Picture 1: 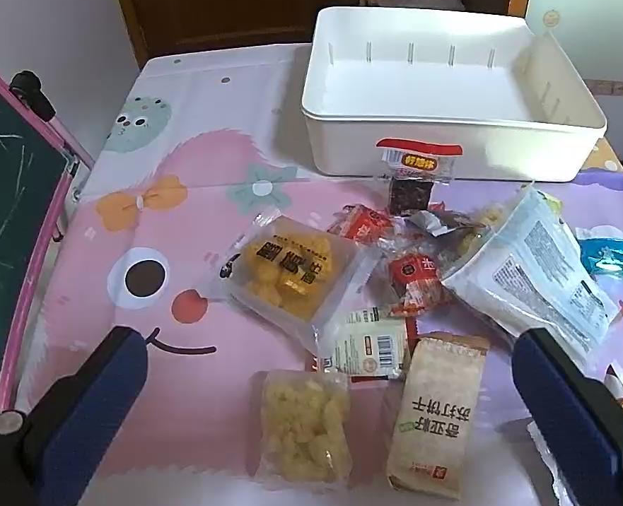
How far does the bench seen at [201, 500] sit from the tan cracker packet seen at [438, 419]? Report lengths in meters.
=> About 0.184 metres
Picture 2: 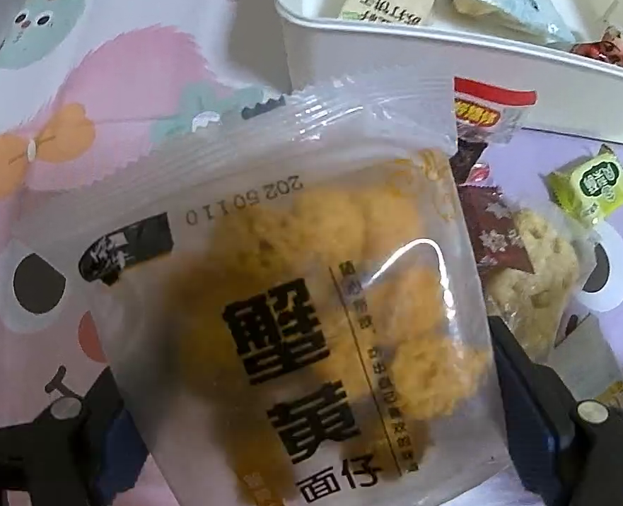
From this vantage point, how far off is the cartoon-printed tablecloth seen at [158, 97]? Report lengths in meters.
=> About 0.277 metres
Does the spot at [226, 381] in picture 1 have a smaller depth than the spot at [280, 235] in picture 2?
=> No
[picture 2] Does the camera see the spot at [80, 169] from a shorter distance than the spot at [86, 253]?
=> No
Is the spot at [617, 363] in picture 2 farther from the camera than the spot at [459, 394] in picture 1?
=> No
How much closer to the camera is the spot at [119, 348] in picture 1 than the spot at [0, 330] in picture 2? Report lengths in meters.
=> 0.129 metres
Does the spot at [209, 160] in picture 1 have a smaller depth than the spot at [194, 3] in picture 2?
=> No
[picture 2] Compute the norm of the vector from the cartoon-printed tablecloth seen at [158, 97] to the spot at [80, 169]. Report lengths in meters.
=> About 0.074 metres
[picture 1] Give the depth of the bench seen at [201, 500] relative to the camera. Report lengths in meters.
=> About 0.280 metres
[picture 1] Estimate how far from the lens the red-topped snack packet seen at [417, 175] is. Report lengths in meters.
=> About 0.382 metres
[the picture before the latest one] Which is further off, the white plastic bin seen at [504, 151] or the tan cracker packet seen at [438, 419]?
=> The white plastic bin
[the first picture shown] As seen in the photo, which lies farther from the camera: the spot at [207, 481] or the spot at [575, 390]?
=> The spot at [207, 481]
